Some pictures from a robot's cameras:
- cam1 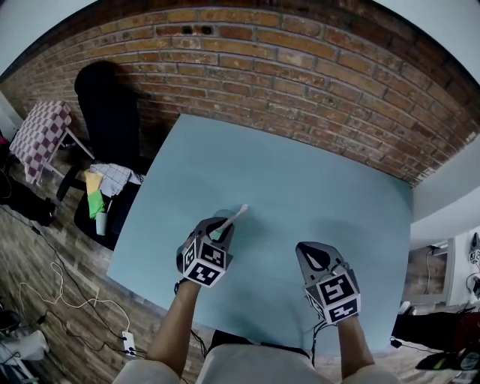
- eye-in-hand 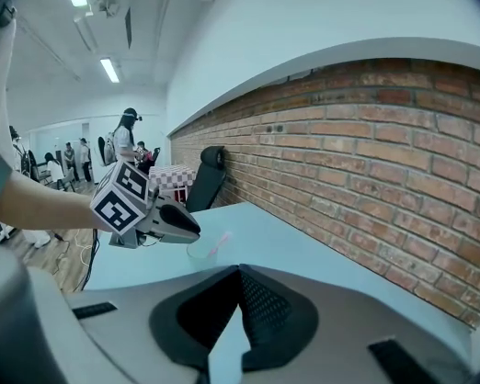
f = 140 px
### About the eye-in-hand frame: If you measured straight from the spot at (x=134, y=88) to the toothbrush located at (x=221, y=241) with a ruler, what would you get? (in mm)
It's about 4708 mm.

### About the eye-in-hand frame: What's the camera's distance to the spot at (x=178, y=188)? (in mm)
1700 mm.

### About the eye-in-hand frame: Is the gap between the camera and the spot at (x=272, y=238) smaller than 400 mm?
No.

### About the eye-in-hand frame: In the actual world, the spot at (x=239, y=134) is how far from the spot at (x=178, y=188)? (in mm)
The distance is about 1192 mm.

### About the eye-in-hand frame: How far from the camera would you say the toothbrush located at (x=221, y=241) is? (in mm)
I'd say 508 mm.

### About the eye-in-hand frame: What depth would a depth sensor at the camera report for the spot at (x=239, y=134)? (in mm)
It's about 863 mm away.

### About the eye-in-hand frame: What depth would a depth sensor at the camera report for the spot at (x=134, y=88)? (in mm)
It's about 2696 mm away.

